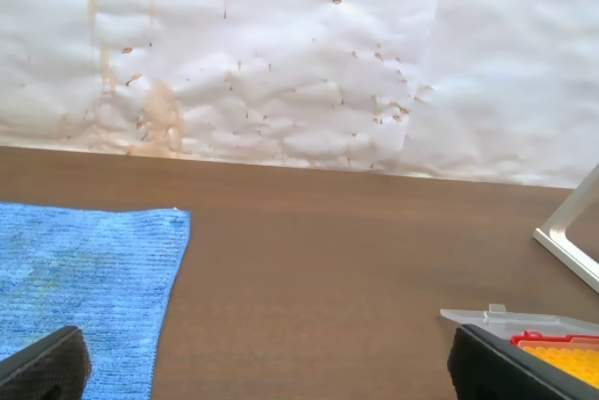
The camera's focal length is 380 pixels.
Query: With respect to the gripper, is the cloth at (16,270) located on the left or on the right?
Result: left
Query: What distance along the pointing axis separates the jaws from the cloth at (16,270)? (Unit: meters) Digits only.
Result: 0.201
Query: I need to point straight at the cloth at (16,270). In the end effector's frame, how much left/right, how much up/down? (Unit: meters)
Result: 0.241 to the left; 0.132 down
